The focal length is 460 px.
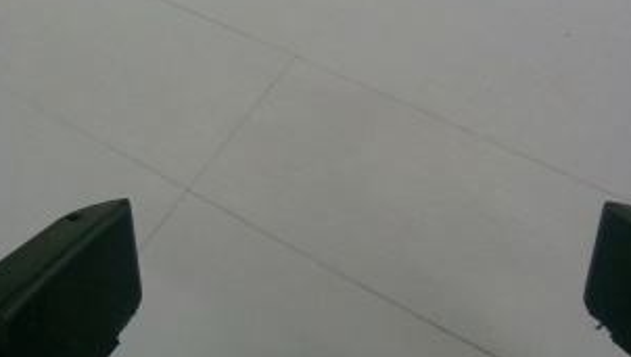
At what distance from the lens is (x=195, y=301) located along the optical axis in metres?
0.18

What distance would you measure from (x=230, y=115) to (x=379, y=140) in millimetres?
73

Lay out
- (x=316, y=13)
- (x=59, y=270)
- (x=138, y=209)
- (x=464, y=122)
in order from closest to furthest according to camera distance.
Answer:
(x=59, y=270) < (x=138, y=209) < (x=464, y=122) < (x=316, y=13)

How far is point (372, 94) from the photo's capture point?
0.754 ft

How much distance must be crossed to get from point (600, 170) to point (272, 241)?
154 mm

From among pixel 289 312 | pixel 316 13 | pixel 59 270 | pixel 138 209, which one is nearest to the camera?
pixel 59 270

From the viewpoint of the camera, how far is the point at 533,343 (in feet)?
0.56

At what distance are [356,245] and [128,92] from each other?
0.454 feet

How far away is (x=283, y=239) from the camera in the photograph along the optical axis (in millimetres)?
192

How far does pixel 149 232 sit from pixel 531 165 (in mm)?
174

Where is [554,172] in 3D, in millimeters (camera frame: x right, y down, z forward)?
(110, -3, 208)

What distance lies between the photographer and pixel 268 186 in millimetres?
204

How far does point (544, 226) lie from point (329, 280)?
0.317ft

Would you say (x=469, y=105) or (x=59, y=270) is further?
(x=469, y=105)

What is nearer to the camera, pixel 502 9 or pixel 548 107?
pixel 548 107

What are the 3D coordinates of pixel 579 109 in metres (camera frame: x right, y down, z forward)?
(0.132, -0.034, 0.226)

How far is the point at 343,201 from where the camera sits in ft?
0.66

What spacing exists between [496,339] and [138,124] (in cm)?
18.5

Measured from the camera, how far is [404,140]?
8.52 inches

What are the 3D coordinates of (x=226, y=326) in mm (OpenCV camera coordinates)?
(-34, 58, 175)

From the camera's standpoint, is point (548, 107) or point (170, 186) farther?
point (548, 107)

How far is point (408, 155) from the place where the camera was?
21.2 centimetres

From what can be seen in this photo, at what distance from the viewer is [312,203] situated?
0.20 m
